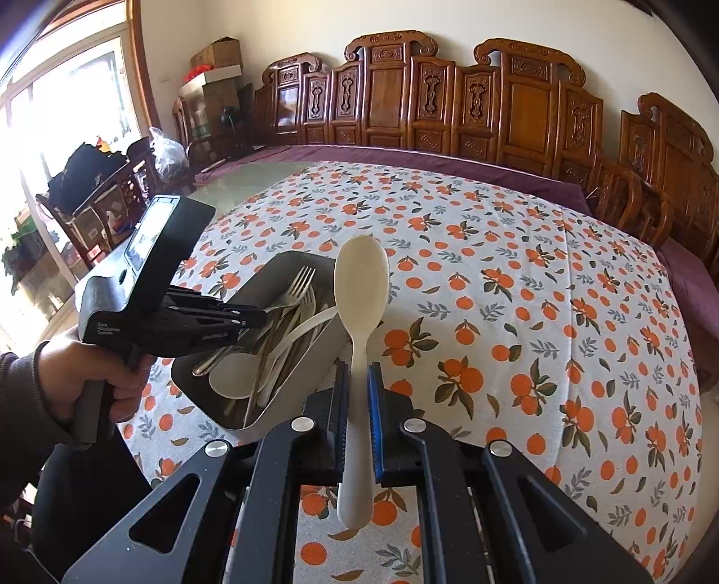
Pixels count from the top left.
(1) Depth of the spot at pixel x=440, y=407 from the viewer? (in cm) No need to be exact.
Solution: 23
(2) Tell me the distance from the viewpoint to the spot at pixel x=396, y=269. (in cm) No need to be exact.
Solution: 37
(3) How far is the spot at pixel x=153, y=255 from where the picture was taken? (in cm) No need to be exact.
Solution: 13
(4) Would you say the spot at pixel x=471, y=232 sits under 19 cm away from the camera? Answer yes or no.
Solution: no
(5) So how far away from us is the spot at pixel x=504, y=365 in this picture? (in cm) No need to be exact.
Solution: 25
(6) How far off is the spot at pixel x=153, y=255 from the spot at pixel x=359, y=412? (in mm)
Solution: 148
